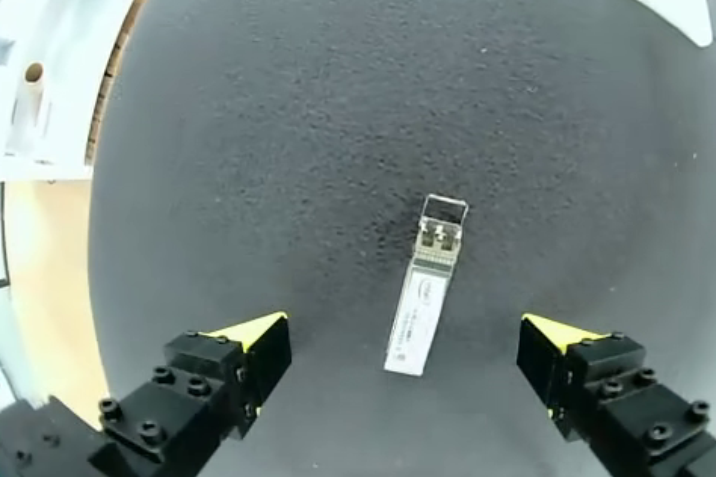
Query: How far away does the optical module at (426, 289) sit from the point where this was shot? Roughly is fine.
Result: It's 10 cm away.
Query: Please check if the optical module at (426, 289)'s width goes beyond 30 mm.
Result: nope
